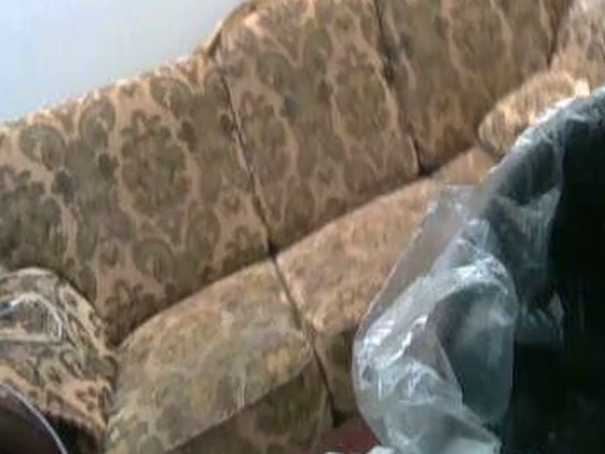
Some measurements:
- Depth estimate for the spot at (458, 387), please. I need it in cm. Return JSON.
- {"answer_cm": 16.5}
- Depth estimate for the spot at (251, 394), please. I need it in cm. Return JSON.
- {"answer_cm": 127.6}
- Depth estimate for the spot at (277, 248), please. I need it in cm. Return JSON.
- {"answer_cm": 185.0}
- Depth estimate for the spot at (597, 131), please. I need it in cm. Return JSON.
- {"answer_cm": 21.0}
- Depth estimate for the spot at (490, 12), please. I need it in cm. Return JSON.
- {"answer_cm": 190.1}
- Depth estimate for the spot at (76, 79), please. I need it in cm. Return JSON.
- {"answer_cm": 201.3}
